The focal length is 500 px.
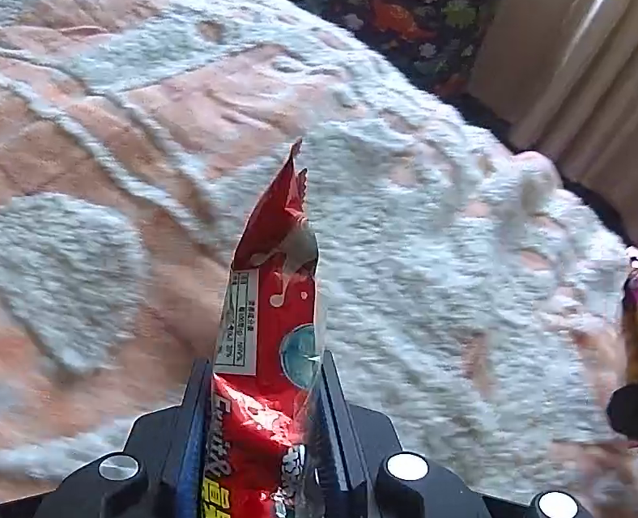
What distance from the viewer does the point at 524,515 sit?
72 mm

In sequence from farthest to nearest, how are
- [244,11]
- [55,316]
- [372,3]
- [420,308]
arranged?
[372,3], [244,11], [420,308], [55,316]

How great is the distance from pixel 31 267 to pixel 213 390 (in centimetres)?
6.5

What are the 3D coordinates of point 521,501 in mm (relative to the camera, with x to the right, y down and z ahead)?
(71, 81, 145)

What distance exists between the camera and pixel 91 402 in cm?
10.8

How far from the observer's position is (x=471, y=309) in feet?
0.612

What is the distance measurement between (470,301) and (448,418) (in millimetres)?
53

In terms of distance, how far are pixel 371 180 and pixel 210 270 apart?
3.46 inches

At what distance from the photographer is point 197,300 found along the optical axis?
0.137m

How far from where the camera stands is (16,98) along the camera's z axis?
0.517 feet

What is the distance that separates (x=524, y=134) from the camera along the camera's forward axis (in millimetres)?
1209

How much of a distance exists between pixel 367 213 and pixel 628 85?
3.953ft

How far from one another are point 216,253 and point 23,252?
0.189 feet

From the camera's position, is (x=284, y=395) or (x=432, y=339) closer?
(x=284, y=395)

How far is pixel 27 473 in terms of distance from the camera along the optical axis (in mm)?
89

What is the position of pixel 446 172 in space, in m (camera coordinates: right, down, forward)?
(0.062, -0.041, 0.231)

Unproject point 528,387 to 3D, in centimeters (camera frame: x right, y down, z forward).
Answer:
(8.2, 4.9, 17.7)

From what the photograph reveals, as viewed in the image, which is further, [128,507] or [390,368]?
[390,368]

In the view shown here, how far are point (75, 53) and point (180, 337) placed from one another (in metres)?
0.146

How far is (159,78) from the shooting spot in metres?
0.193

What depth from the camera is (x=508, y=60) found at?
123.5 centimetres

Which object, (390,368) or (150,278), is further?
(390,368)

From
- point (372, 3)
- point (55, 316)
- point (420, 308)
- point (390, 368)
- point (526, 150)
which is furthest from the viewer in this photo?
point (526, 150)
